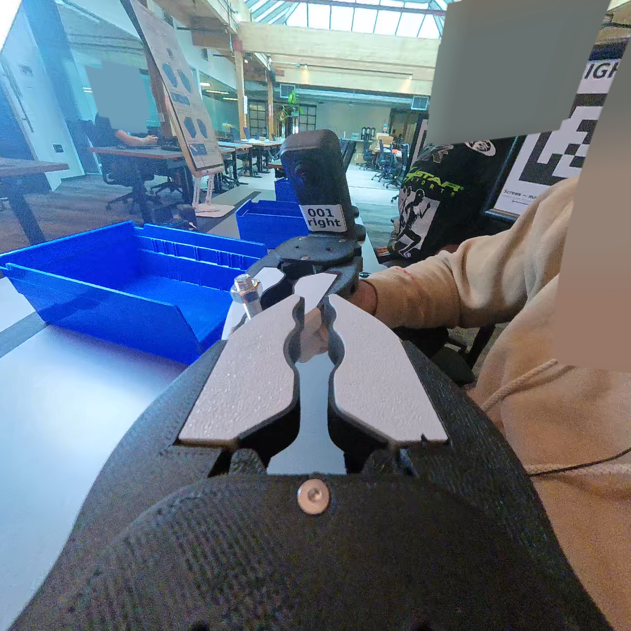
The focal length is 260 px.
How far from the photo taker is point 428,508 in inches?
1.90

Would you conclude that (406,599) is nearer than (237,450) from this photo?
Yes

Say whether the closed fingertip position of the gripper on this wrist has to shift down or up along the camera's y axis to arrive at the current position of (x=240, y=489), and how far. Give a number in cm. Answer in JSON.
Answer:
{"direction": "down", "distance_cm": 4.2}

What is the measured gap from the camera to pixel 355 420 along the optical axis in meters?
0.07

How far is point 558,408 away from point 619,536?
0.258 ft

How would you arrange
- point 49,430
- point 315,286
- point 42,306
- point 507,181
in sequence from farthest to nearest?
1. point 507,181
2. point 42,306
3. point 49,430
4. point 315,286

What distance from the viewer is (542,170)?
0.56 m

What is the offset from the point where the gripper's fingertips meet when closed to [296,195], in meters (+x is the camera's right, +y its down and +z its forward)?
(-0.015, -0.093, 0.080)

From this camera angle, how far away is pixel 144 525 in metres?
0.05

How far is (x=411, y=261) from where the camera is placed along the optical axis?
3.157 ft

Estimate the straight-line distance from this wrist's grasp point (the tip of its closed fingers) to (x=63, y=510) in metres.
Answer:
0.26

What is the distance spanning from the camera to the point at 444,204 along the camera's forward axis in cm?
84.3

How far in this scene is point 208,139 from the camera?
106.8 cm

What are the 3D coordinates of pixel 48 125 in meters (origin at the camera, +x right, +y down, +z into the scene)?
(-4.300, -3.063, 4.258)

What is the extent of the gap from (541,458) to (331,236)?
24.6 cm

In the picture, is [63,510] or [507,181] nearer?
[63,510]

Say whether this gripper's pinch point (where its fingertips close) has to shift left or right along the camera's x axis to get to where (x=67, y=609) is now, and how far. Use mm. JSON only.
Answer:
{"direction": "left", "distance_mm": 35}

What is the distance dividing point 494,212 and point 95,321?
0.83 meters

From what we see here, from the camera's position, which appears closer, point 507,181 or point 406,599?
point 406,599

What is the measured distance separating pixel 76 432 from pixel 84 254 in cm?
30.8

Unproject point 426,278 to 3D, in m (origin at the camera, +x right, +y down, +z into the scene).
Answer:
(0.157, -0.053, 0.375)

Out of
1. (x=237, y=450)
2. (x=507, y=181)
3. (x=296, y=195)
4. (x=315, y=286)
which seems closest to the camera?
(x=237, y=450)

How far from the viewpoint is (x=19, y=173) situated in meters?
1.44

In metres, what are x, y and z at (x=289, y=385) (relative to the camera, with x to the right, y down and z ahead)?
(-0.008, 0.021, 0.078)

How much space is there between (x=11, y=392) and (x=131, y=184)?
381.2 cm

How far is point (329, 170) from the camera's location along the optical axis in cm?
19.6

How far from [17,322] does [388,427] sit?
56.2 centimetres
